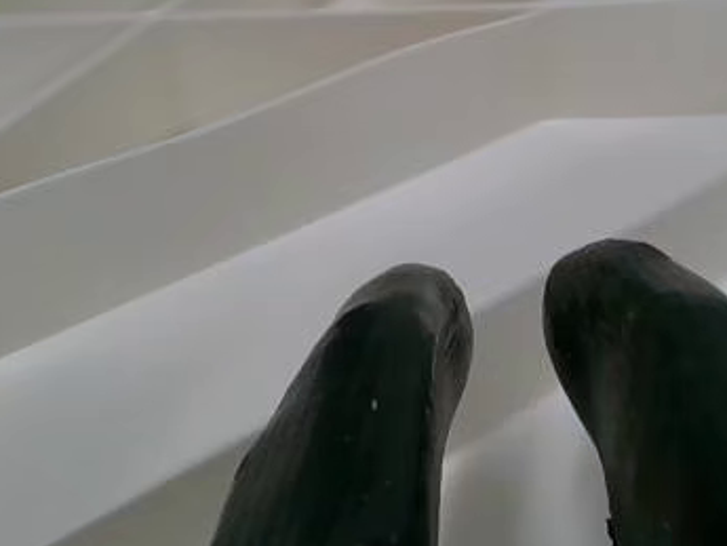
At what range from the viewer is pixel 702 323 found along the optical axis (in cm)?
7.2

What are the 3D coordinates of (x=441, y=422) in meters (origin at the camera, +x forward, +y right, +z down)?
(0.074, 0.007, 0.013)

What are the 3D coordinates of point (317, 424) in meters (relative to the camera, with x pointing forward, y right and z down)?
(0.069, -0.004, 0.012)

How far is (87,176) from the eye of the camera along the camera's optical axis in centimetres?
15.6

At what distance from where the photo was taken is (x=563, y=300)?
0.304ft

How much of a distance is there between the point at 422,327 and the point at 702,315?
0.081 ft

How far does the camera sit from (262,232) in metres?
0.165

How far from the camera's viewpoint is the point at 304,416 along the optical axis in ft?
0.232

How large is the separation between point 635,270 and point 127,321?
0.101 meters

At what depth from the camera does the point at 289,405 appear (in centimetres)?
7.4

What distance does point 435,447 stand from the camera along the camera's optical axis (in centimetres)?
7.0

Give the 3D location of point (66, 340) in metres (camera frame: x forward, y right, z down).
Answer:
(0.156, -0.052, 0.012)

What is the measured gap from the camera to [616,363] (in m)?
0.077

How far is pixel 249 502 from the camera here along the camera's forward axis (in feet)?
0.219
